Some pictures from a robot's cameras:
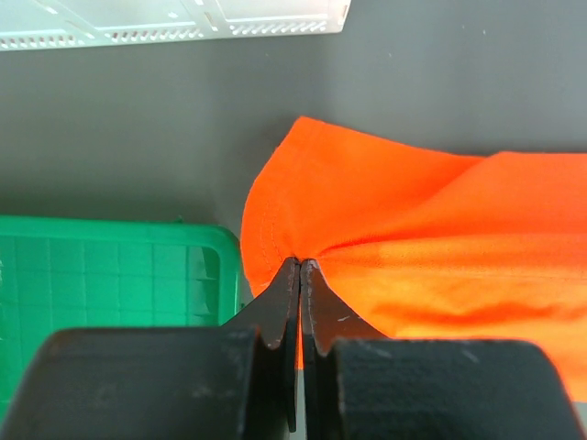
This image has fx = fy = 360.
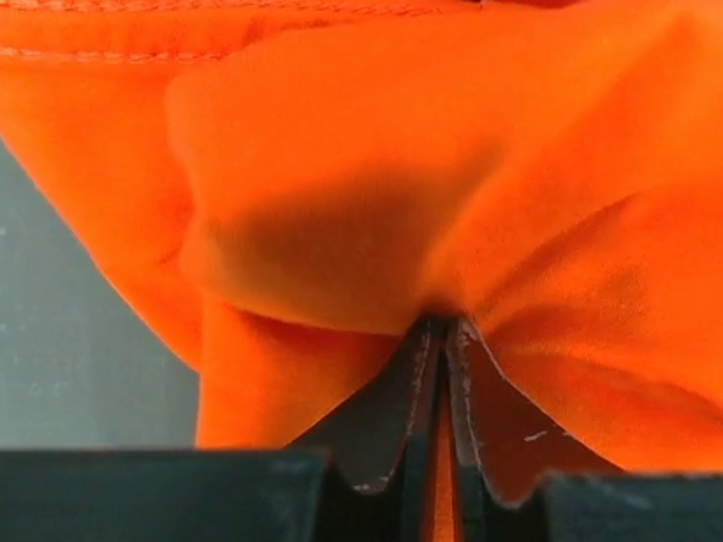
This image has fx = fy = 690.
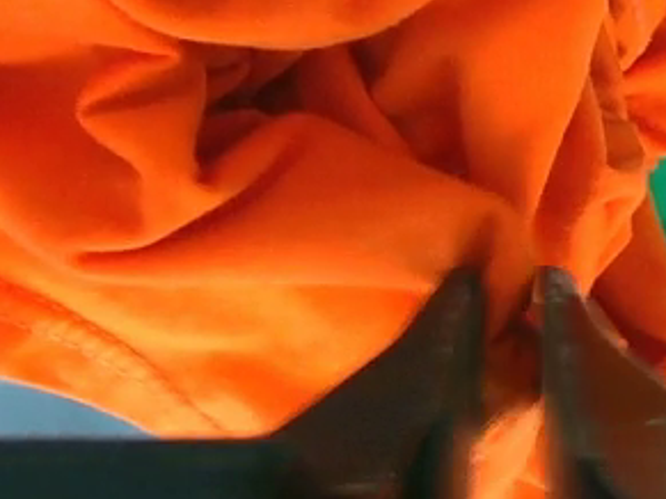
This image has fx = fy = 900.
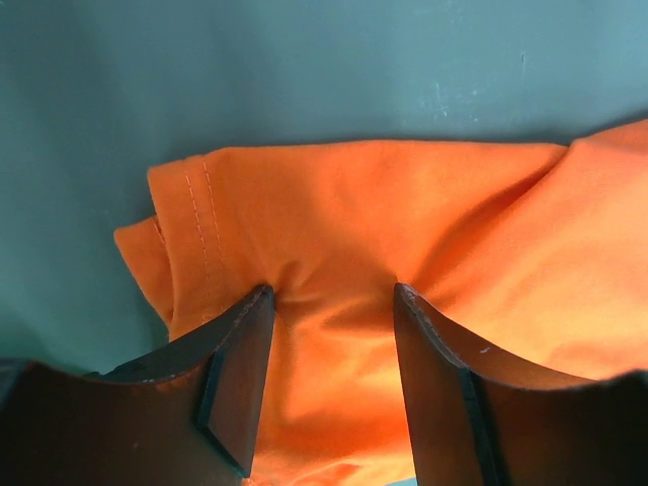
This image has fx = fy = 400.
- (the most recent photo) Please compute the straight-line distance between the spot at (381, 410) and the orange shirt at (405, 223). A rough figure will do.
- 9 cm
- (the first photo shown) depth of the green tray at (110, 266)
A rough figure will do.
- 26 cm
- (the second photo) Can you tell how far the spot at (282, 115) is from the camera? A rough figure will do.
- 11 cm
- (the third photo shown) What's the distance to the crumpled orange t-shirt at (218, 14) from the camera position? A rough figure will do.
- 13 cm
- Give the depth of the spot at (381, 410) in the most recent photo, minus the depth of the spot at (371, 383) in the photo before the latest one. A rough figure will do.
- 8 cm
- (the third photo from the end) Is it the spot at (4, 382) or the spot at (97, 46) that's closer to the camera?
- the spot at (97, 46)
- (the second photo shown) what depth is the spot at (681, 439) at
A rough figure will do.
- 13 cm
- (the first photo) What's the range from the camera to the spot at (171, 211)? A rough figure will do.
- 26 cm
